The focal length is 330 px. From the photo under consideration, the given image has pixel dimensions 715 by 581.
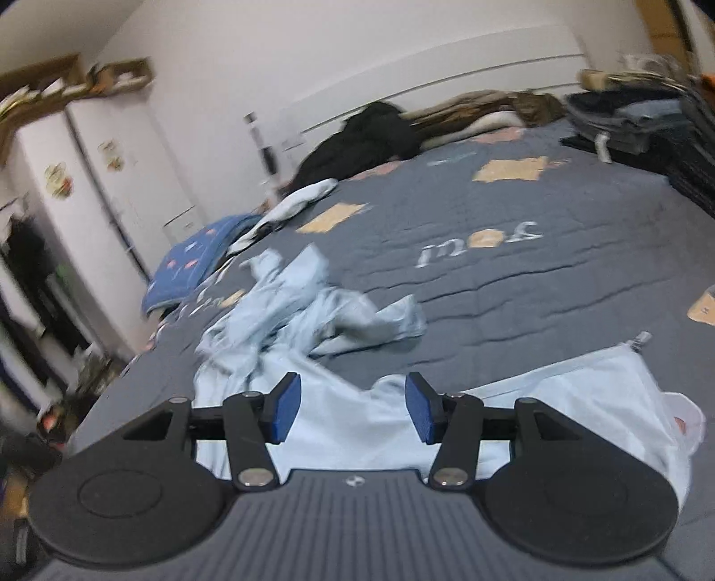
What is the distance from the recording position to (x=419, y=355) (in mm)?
334

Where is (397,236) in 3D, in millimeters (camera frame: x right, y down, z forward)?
(84, -121, 625)

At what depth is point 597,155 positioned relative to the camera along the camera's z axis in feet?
1.944

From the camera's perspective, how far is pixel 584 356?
235 millimetres

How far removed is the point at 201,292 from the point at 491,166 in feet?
2.902

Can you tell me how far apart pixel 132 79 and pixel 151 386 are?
2.391 metres

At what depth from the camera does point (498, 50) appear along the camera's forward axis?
4.016ft

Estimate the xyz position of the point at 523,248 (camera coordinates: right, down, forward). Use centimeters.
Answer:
(23.7, -7.2, 41.7)

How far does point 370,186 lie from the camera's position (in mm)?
1114

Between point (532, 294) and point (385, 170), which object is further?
point (385, 170)

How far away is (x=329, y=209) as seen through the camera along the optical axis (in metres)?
1.064

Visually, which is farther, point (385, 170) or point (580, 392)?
point (385, 170)

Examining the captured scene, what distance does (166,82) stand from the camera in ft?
5.792

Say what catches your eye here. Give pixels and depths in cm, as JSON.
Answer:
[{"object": "pale blue garment", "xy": [340, 425], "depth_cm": 27.9}, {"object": "blue patterned cloth", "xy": [197, 264], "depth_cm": 116.5}, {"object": "black garment", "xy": [362, 139], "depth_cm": 142.6}, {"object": "grey quilted bed", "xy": [536, 277], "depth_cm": 35.4}]

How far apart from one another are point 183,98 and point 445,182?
6.963 feet

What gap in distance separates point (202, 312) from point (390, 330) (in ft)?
1.720

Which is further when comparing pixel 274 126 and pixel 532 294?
pixel 274 126

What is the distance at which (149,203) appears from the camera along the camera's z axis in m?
1.957
